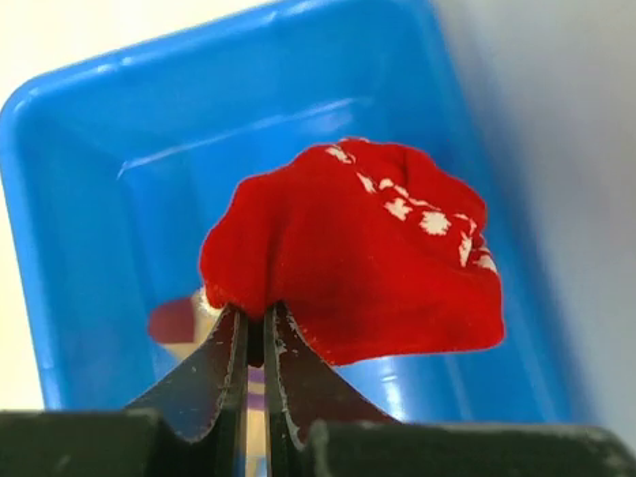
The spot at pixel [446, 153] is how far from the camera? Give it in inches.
13.6 in.

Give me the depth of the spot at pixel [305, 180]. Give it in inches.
5.5 in.

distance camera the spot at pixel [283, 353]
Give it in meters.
0.099 m.

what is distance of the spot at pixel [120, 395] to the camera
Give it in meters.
0.376 m.

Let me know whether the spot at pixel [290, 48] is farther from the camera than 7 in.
Yes.

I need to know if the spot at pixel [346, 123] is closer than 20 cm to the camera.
No.

